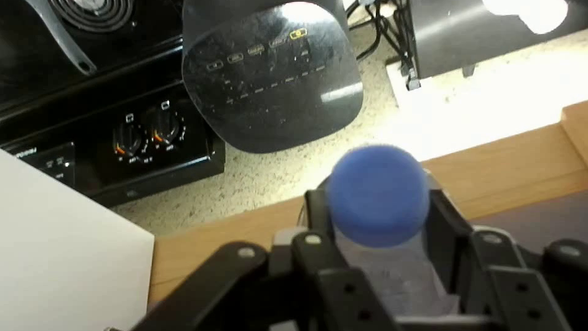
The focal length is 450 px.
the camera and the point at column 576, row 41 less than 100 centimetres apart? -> Yes
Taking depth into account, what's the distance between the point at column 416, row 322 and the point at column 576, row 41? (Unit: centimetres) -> 82.4 centimetres
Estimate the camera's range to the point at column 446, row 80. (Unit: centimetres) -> 80.4 centimetres
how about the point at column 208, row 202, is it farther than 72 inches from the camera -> No
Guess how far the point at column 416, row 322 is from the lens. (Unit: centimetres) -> 9.6 centimetres
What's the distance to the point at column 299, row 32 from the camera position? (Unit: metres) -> 0.625 metres
